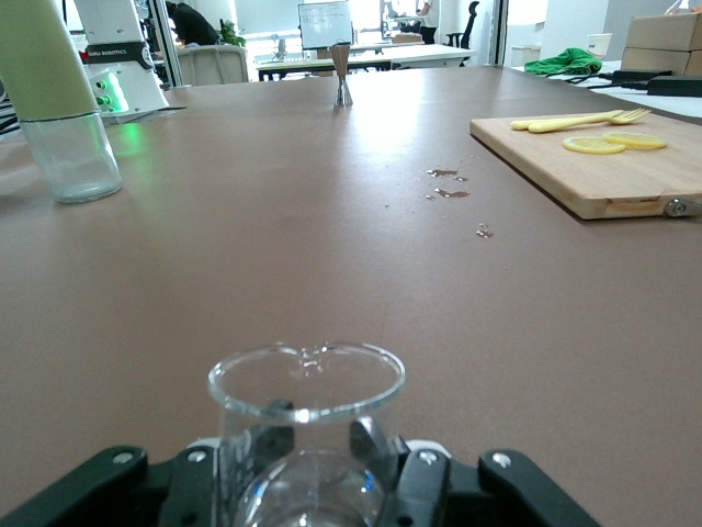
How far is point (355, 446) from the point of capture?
4.85 inches

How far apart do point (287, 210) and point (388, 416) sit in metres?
0.255

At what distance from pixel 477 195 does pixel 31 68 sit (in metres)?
0.418

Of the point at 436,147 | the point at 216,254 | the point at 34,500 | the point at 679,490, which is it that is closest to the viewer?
the point at 34,500

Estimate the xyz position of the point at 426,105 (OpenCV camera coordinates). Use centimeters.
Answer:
(14.2, -31.3, 83.2)

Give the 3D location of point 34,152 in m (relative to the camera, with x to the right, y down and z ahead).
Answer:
(-0.318, -0.113, 0.419)

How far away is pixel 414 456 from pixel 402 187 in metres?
0.326

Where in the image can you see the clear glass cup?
(304, 435)

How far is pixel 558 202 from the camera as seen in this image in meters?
0.354

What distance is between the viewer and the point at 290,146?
600mm

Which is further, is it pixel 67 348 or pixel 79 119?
pixel 79 119

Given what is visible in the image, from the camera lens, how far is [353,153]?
1.789 feet

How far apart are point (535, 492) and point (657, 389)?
11.3cm

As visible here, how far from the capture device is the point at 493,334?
0.689 ft

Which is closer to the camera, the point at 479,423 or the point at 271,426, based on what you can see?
the point at 271,426

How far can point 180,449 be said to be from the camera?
0.162 metres

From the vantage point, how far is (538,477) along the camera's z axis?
102mm

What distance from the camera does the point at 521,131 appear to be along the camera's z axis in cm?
51.0
